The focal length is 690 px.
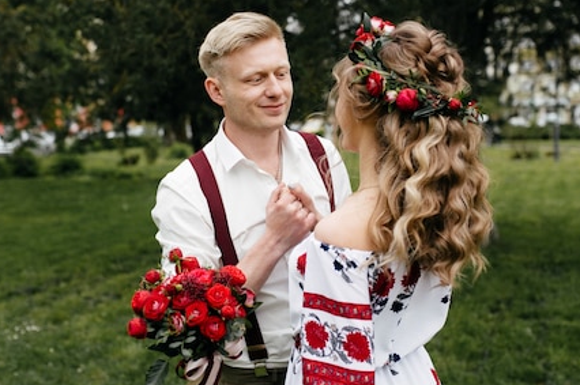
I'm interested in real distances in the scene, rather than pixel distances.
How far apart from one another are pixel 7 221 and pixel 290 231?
12.1 m

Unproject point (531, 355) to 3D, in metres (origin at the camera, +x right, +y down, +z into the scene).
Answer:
(1.93, 1.30, 5.51)

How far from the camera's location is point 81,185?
61.9 feet

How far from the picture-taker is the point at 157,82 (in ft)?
21.6

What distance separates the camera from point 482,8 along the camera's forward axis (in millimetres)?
7476

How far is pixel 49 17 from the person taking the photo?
8.06 meters

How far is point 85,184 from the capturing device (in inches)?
754

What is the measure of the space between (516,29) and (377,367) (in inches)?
271

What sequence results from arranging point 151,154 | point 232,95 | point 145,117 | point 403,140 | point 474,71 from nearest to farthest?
1. point 403,140
2. point 232,95
3. point 474,71
4. point 145,117
5. point 151,154

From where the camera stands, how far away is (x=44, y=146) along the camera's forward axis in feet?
95.8

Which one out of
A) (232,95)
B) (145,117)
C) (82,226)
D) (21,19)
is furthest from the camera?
(82,226)

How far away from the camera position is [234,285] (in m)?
1.87

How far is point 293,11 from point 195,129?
2.89 metres

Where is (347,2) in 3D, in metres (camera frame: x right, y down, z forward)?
(0.55, -1.83, 6.65)

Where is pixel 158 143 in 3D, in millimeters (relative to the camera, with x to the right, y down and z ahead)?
(-4441, -1658, 23544)

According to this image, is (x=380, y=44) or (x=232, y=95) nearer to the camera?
(x=380, y=44)

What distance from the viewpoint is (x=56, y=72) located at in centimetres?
898

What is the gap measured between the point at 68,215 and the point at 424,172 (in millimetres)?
12549

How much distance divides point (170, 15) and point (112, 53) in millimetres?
773

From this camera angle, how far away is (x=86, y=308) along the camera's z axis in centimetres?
716

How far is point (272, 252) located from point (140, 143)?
23.2m

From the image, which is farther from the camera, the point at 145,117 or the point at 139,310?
the point at 145,117

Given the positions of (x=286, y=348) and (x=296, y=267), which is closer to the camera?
(x=296, y=267)
